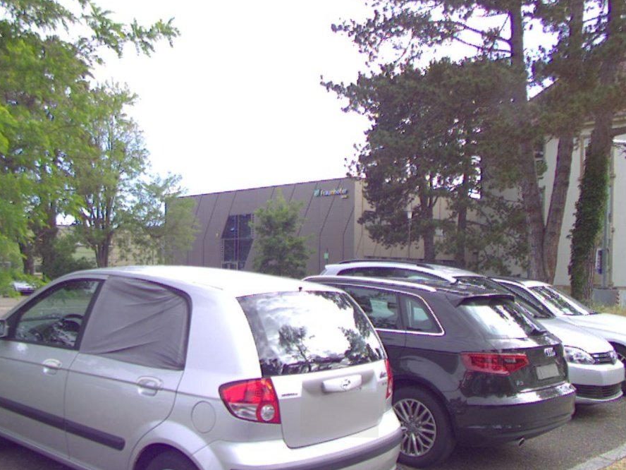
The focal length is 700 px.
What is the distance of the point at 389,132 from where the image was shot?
23178 mm

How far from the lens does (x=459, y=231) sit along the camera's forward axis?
47.5m

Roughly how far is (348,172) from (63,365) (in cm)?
2037

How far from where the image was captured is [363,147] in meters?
28.4

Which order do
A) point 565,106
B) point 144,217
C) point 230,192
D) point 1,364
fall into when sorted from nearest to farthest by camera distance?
point 1,364 < point 565,106 < point 144,217 < point 230,192

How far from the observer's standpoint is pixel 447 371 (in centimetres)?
557

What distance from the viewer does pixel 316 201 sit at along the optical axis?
219 feet

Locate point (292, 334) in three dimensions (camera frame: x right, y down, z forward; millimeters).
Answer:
(-159, 677, 4964)

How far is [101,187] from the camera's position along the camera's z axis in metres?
43.6

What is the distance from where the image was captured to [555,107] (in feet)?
62.6

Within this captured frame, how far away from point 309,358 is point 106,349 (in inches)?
48.0

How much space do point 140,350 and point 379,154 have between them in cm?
2038

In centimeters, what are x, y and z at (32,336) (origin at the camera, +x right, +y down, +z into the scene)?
(-204, 70, 481)

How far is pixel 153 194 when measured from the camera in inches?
1868

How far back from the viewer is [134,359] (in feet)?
12.6

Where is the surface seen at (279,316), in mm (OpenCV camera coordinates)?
(-252, 562, 5009)

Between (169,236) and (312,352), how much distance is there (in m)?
44.5

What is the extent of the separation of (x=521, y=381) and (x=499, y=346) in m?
0.29

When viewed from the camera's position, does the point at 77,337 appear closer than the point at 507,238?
Yes

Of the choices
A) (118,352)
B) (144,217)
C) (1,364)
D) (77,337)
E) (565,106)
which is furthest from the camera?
(144,217)

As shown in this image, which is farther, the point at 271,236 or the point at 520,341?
the point at 271,236

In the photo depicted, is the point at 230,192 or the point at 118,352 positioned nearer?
the point at 118,352

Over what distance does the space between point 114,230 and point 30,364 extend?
40468mm
